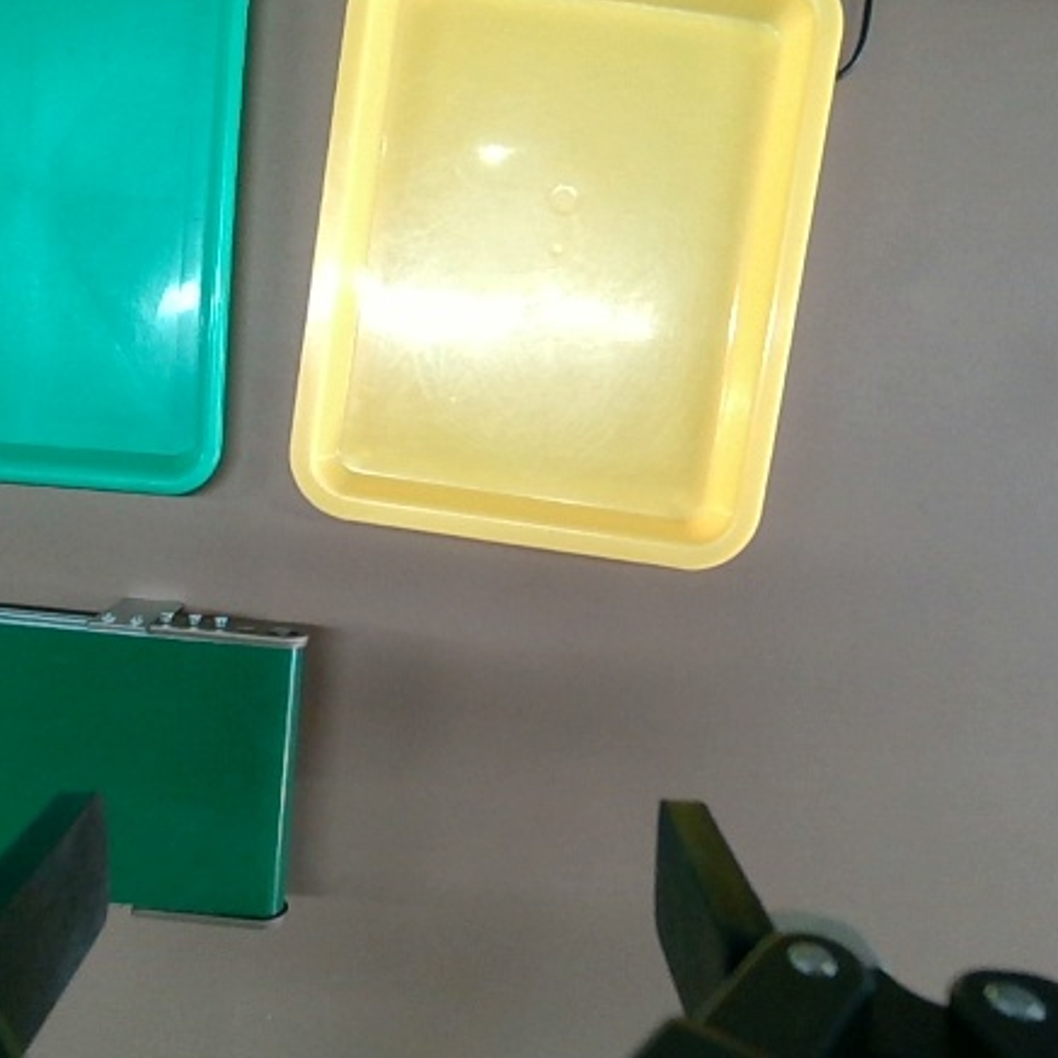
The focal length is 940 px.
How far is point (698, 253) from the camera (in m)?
0.535
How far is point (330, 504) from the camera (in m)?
0.526
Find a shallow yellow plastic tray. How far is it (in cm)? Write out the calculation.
Position in the image: (582, 112)
Endpoints: (325, 203), (799, 271)
Size in pixels = √((799 − 325)² + (271 − 203)²) = 479 px
True size ≈ 26.1 cm
Depth = focal length × true size ÷ size in pixels = 940 × 26.1 ÷ 479 = 51.2 cm
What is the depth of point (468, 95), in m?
0.531
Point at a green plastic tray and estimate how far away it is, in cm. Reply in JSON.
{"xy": [18, 64], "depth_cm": 53.4}
